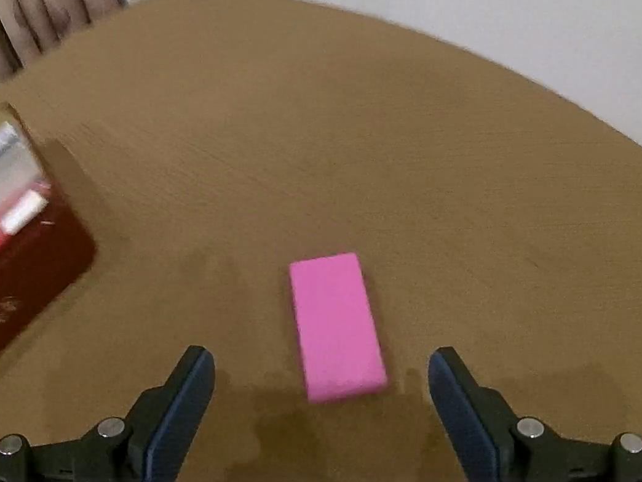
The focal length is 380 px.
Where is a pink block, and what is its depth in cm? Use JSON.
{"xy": [338, 340], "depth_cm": 15.0}
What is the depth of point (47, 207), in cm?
16.6
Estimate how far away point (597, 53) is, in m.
0.221
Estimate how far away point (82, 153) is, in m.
0.250
